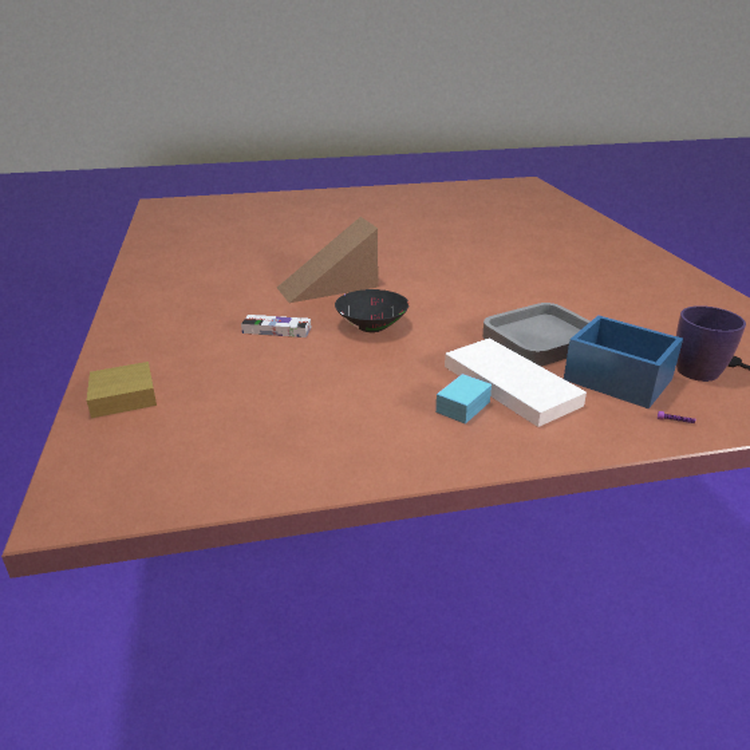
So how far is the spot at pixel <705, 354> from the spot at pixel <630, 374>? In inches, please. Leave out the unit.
4.1
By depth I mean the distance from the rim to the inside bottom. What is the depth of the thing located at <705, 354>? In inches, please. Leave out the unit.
2.6
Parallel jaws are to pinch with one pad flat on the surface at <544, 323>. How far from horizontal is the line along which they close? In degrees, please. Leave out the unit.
90
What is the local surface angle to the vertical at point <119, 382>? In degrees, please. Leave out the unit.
78
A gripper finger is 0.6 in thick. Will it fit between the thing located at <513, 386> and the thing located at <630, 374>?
Yes
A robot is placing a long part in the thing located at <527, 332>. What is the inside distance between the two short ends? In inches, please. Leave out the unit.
4.6
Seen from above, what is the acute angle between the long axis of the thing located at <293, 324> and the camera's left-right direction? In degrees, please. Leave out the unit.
9
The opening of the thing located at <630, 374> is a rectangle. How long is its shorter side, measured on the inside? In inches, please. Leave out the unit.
2.8
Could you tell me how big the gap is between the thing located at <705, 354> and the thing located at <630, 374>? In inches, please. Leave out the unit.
0.3
